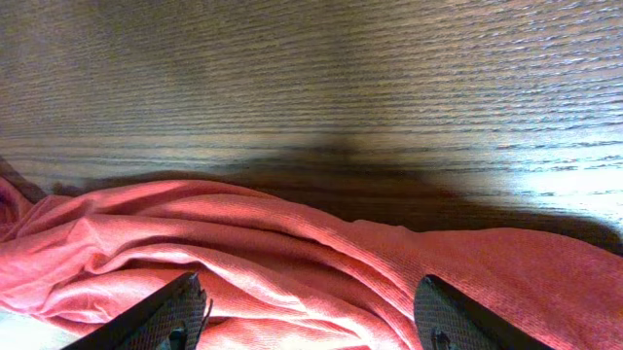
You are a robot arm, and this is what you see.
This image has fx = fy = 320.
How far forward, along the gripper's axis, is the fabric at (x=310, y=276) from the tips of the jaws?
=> 32 millimeters
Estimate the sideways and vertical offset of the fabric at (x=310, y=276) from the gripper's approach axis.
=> right by 1 millimeter, down by 24 millimeters
